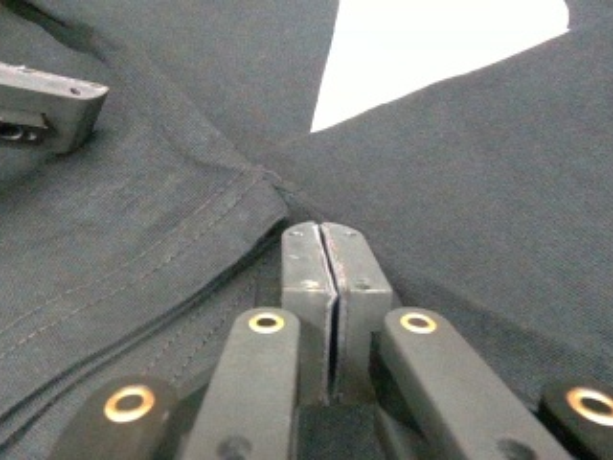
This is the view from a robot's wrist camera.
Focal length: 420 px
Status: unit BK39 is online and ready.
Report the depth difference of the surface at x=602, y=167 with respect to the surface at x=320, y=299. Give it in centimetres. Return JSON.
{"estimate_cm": 5.3}

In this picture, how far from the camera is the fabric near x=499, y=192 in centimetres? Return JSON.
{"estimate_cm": 12.5}

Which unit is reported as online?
The unit reported as online is BK39.

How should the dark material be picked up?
Pinch a fold gently

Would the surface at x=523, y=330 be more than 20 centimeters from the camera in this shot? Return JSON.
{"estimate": false}

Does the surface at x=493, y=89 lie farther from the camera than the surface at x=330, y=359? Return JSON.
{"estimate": true}

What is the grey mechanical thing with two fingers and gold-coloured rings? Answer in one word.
Gripper

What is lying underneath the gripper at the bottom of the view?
Dark stitched cloth is lying underneath the gripper.

